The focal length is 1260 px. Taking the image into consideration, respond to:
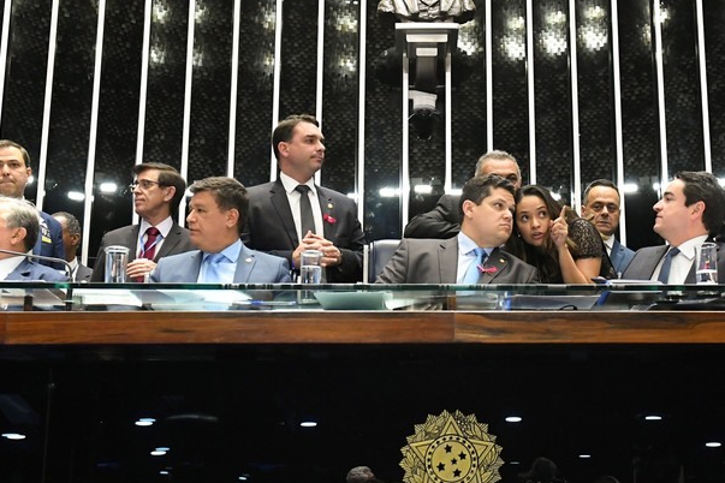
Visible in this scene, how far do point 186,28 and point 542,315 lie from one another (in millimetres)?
4869

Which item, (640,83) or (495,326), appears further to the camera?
(640,83)

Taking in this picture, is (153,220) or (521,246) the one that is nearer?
(521,246)

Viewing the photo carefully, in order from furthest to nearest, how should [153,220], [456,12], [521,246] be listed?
[456,12]
[153,220]
[521,246]

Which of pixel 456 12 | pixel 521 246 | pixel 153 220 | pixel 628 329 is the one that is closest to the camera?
pixel 628 329

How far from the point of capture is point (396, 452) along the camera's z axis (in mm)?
2784

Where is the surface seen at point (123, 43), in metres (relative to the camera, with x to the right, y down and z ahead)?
(-1.32, -1.10, 7.07)

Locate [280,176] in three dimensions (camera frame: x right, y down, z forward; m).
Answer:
(-0.32, -0.26, 5.04)

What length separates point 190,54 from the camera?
7.13 metres

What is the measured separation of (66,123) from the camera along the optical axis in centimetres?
687

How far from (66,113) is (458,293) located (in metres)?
4.59

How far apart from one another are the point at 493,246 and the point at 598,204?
4.84ft

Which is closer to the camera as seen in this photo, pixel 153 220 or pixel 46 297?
pixel 46 297

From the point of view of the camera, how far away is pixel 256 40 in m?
7.22

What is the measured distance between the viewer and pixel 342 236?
4.94 m

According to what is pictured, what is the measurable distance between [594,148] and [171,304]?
4563mm

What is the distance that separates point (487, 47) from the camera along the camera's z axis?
722cm

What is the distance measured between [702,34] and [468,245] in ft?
12.6

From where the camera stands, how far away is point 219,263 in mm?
3686

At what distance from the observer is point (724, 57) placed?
6906 millimetres

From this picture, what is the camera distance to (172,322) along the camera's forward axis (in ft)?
8.96

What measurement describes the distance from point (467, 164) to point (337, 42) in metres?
1.03

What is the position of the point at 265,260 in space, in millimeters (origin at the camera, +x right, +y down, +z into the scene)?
(-286, 55, 3750)
